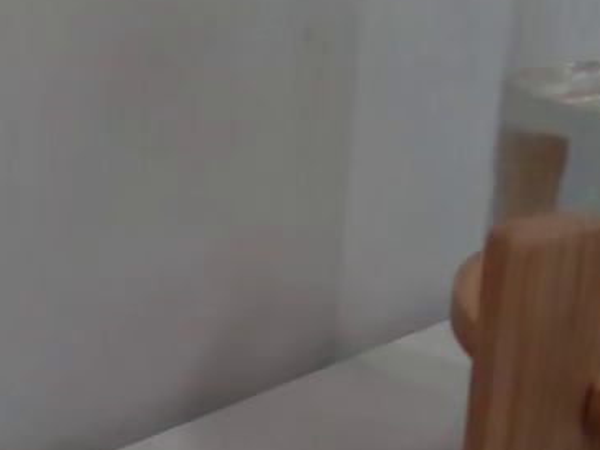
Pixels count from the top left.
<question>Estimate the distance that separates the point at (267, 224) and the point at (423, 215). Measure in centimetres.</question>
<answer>Close to 12.3cm.</answer>
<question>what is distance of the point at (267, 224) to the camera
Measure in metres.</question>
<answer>It's roughly 0.455m from the lens.</answer>
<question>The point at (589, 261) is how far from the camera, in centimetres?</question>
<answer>23.8cm, roughly.</answer>
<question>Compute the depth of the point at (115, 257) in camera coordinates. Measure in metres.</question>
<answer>Roughly 0.396m from the viewpoint.</answer>
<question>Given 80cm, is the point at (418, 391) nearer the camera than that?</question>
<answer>yep</answer>
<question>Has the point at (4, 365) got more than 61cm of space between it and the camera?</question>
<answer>nope</answer>
